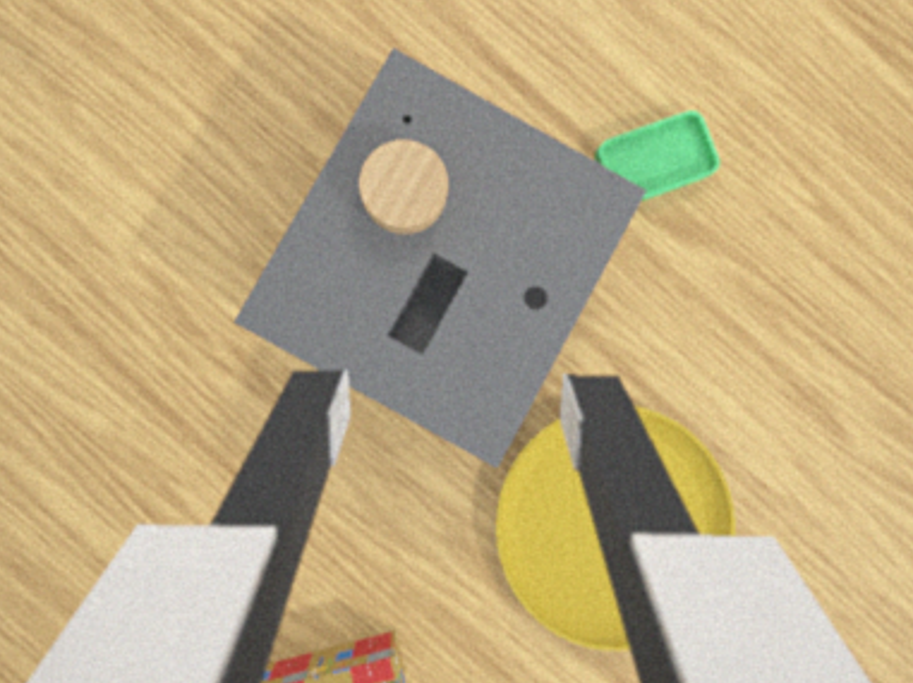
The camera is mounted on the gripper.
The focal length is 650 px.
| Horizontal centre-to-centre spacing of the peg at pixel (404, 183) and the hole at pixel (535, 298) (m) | 0.09 |
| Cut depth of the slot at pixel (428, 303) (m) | 0.03 |
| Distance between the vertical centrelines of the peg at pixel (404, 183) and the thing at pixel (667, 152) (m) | 0.17 |
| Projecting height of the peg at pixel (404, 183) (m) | 0.02 |
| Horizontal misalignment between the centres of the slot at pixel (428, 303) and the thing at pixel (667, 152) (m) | 0.18 |
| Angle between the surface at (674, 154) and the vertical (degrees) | 90 |
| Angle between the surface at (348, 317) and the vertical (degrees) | 90 |
